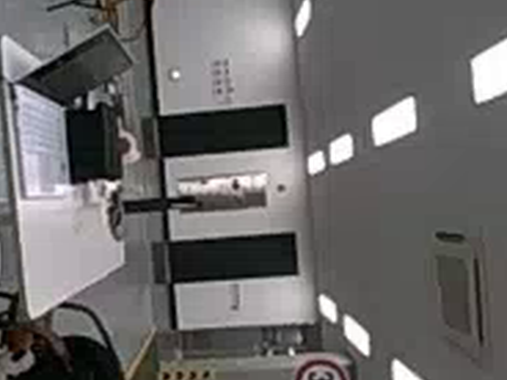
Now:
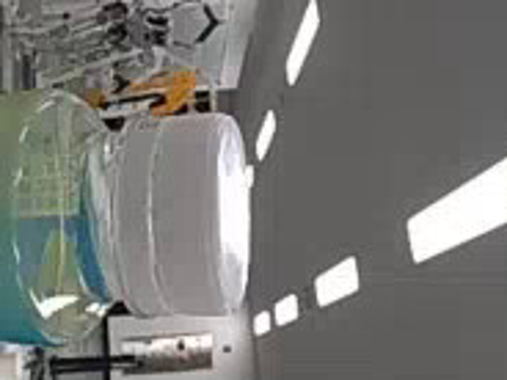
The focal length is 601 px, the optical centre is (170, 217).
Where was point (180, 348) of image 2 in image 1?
[235, 187]
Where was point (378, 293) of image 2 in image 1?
[437, 133]
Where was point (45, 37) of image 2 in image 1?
out of view
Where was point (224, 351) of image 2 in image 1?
[278, 190]
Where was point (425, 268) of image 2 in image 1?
[487, 108]
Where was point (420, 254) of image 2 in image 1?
[482, 94]
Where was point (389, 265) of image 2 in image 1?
[450, 106]
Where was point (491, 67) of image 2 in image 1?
out of view
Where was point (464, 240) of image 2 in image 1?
out of view
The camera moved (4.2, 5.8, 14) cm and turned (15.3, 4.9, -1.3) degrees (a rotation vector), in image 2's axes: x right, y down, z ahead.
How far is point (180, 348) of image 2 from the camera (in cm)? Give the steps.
In image 1: (235, 187)
Lens distortion: small
Without the rotation = (235, 187) rotated by (-15.3, -4.9, 1.3) degrees = (183, 350)
Shift in x = 183 − 180 = 3 px, too small to triangulate
Depth ≈ 752.8 cm
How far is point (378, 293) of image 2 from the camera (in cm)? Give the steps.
In image 1: (437, 133)
Lens distortion: small
Without the rotation = (437, 133) rotated by (-15.3, -4.9, 1.3) degrees = (377, 300)
Shift in y = 300 − 293 = 7 px, too small to triangulate
Depth ≈ 401.5 cm
